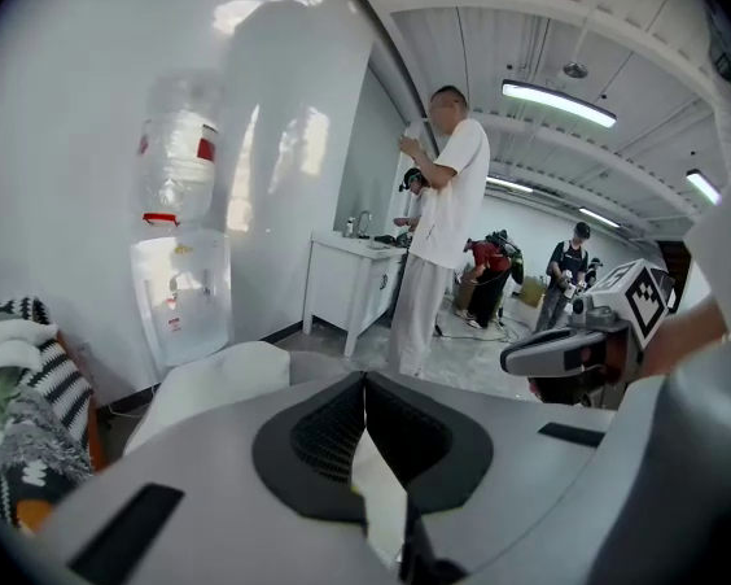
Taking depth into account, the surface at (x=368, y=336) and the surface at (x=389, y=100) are 274.9 cm apart.
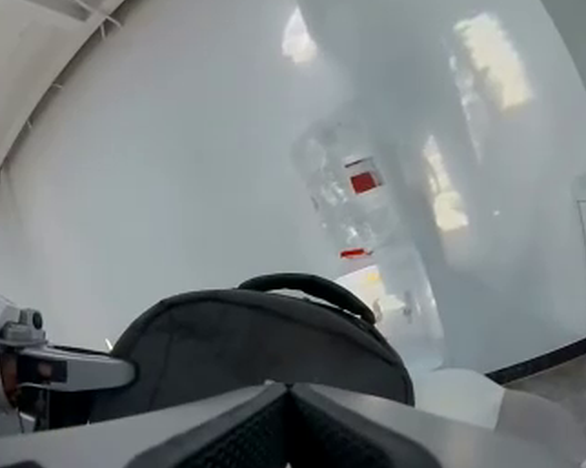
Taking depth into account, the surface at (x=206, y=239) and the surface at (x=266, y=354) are 112.6 cm apart.
